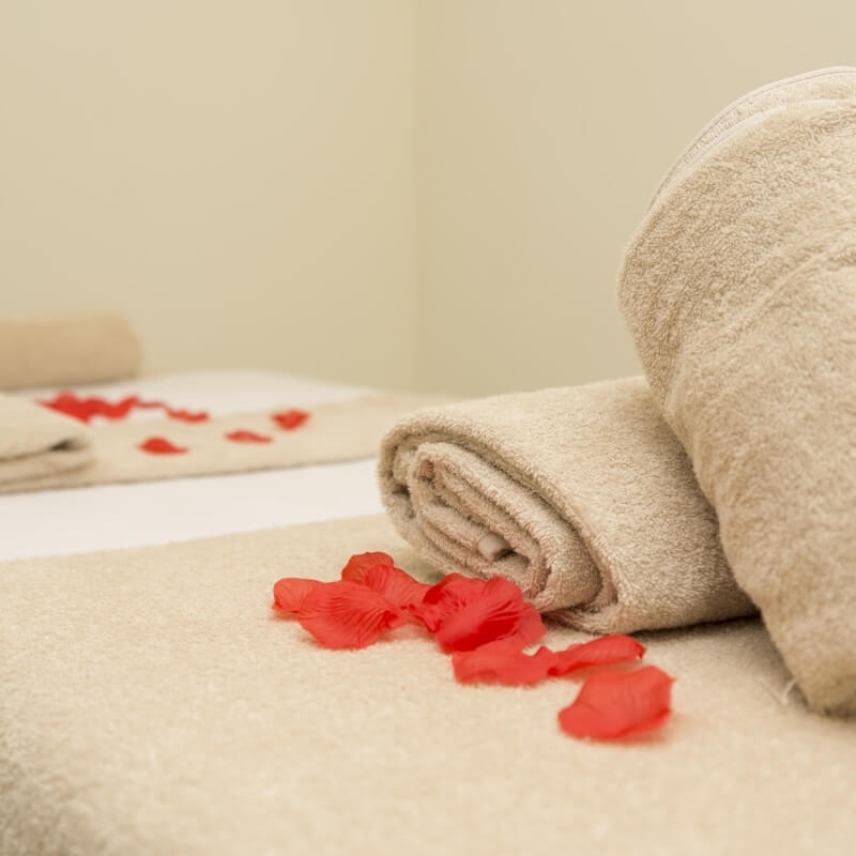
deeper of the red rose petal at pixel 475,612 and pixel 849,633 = red rose petal at pixel 475,612
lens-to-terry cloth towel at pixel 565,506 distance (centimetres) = 77.4
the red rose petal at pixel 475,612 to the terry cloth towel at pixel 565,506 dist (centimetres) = 6.1
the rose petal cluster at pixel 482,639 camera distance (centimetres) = 75.2
